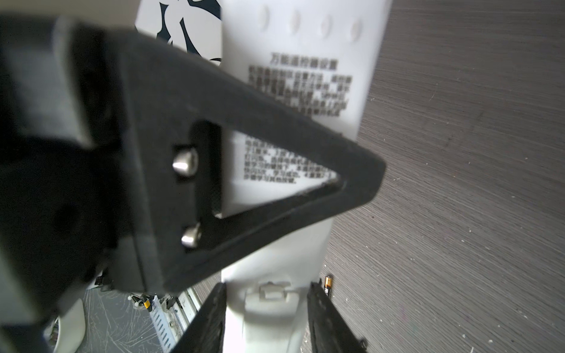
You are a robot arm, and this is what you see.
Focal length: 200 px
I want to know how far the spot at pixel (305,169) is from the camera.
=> Depth: 6.7 cm.
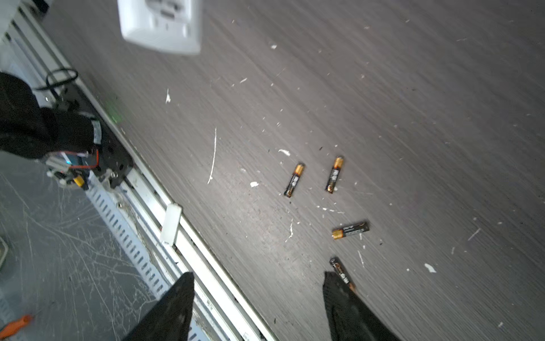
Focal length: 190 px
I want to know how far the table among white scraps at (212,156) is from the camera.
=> Depth: 29.0 cm.
